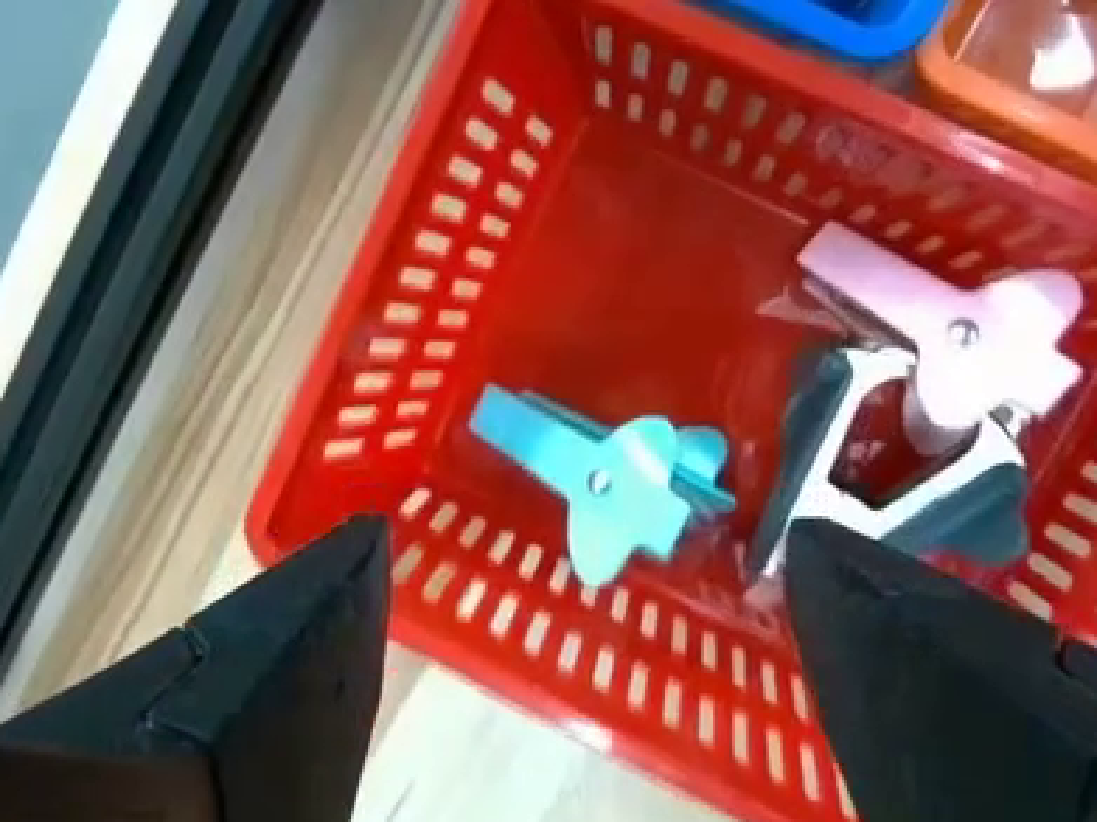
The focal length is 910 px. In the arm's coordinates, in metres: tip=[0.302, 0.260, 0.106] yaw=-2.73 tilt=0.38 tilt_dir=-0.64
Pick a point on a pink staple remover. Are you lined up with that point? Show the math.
Pink staple remover: at (932, 368)
Spot straight below the gripper: (634, 520)
Error right in the picture ≈ 0.051 m
Error up in the picture ≈ 0.026 m
Picture right, in the arm's axes = (cos(yaw), sin(yaw)) = (cos(-2.73), sin(-2.73)) = (-0.916, -0.400)
Picture up, in the arm's axes = (-sin(yaw), cos(yaw)) = (0.400, -0.916)
Move = error right × picture right + error up × picture up = 0.051 × (-0.916, -0.400) + 0.026 × (0.400, -0.916) = (-0.036, -0.044) m
New position = tip + move = (0.302, 0.260) + (-0.036, -0.044) = (0.266, 0.216) m
Distance to move = √((-0.036)² + (-0.044)²) = 0.057 m
Lined up (within 0.02 m)? 0.057 ≥ 0.02, so no
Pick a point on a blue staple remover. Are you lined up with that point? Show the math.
Blue staple remover: at (601, 475)
Spot straight below the gripper: (634, 520)
Error right in the picture ≈ -0.007 m
Error up in the picture ≈ 0.007 m
Picture right, in the arm's axes = (cos(yaw), sin(yaw)) = (cos(-2.73), sin(-2.73)) = (-0.916, -0.400)
Picture up, in the arm's axes = (-sin(yaw), cos(yaw)) = (0.400, -0.916)
Move = error right × picture right + error up × picture up = -0.007 × (-0.916, -0.400) + 0.007 × (0.400, -0.916) = (0.009, -0.004) m
New position = tip + move = (0.302, 0.260) + (0.009, -0.004) = (0.311, 0.256) m
Distance to move = √(0.009² + (-0.004)²) = 0.010 m
Lined up (within 0.02 m)? 0.010 < 0.02, so yes
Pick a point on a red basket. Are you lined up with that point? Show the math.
Red basket: at (455, 326)
Spot straight below the gripper: (634, 520)
Error right in the picture ≈ -0.040 m
Error up in the picture ≈ 0.037 m
Picture right, in the arm's axes = (cos(yaw), sin(yaw)) = (cos(-2.73), sin(-2.73)) = (-0.916, -0.400)
Picture up, in the arm's axes = (-sin(yaw), cos(yaw)) = (0.400, -0.916)
Move = error right × picture right + error up × picture up = -0.040 × (-0.916, -0.400) + 0.037 × (0.400, -0.916) = (0.051, -0.018) m
New position = tip + move = (0.302, 0.260) + (0.051, -0.018) = (0.353, 0.242) m
Distance to move = √(0.051² + (-0.018)²) = 0.054 m
Lined up (within 0.02 m)? 0.054 ≥ 0.02, so no
